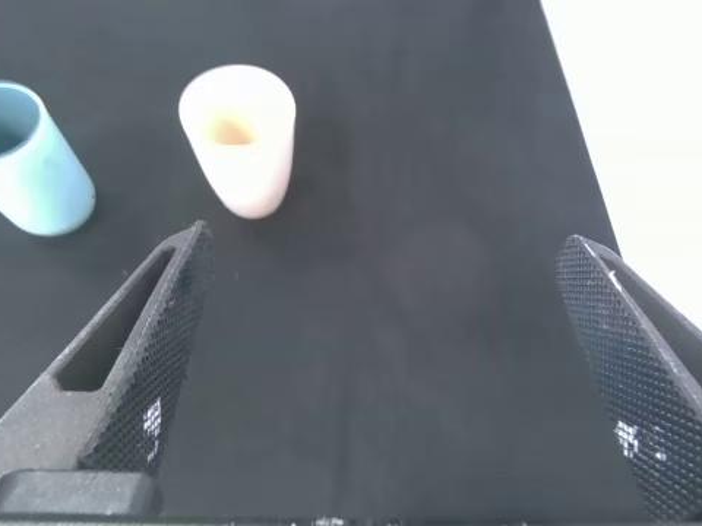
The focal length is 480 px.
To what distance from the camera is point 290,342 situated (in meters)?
0.36

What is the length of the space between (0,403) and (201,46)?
1.229 ft

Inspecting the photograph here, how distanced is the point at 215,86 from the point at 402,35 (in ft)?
0.86

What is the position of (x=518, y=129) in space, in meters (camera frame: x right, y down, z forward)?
(0.165, -0.132, 0.467)

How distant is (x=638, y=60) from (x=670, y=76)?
0.04 metres

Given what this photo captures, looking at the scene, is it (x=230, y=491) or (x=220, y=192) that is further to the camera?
(x=220, y=192)

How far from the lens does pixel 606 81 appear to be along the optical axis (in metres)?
0.50

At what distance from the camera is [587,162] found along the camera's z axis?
0.45 metres

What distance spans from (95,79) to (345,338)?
0.36 m

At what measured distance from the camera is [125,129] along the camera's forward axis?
17.32 inches

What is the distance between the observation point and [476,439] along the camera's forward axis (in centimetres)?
33.4

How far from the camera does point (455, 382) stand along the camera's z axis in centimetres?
35.1

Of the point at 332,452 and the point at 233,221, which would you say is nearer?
the point at 332,452

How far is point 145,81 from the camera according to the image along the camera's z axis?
0.47 metres

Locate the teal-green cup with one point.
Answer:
(8, 155)

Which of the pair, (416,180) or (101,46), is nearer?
(416,180)

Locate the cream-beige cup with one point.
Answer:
(239, 139)

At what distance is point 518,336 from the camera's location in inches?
14.55

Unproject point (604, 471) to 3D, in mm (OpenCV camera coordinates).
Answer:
(177, 146, 327)
